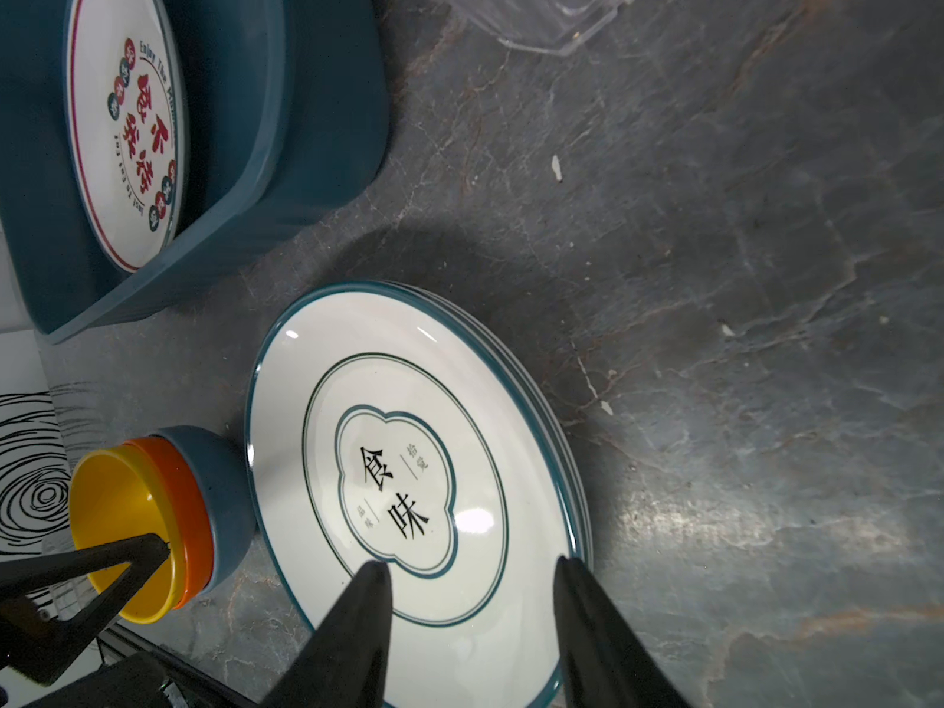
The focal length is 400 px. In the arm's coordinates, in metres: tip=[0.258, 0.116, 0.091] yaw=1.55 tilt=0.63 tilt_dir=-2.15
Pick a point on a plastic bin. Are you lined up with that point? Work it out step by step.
Plastic bin: pixel (284, 67)
Where the gripper would land if it went straight down: (544, 484)
Offset right in the picture ≈ -0.070 m
Offset up in the picture ≈ 0.126 m
Picture right, in the arm's axes = (cos(yaw), sin(yaw)) = (cos(1.55), sin(1.55)) = (0.021, 1.000)
Picture up, in the arm's axes = (-sin(yaw), cos(yaw)) = (-1.000, 0.021)
Move = offset right · picture right + offset up · picture up = -0.070 · (0.021, 1.000) + 0.126 · (-1.000, 0.021) = (-0.127, -0.067) m
Goal = tip + move = (0.258, 0.116) + (-0.127, -0.067) = (0.131, 0.049) m
Length of the move = √((-0.127)² + (-0.067)²) = 0.144 m
Lined up (within 0.02 m)? 0.144 ≥ 0.02, so no
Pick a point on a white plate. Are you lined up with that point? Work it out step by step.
White plate: pixel (126, 111)
Where the gripper would land if it went straight down: (544, 484)
Offset right in the picture ≈ -0.338 m
Offset up in the picture ≈ 0.186 m
Picture right, in the arm's axes = (cos(yaw), sin(yaw)) = (cos(1.55), sin(1.55)) = (0.021, 1.000)
Picture up, in the arm's axes = (-sin(yaw), cos(yaw)) = (-1.000, 0.021)
Move = offset right · picture right + offset up · picture up = -0.338 · (0.021, 1.000) + 0.186 · (-1.000, 0.021) = (-0.193, -0.334) m
Goal = tip + move = (0.258, 0.116) + (-0.193, -0.334) = (0.065, -0.218) m
Length of the move = √((-0.193)² + (-0.334)²) = 0.386 m
Lined up (within 0.02 m)? 0.386 ≥ 0.02, so no
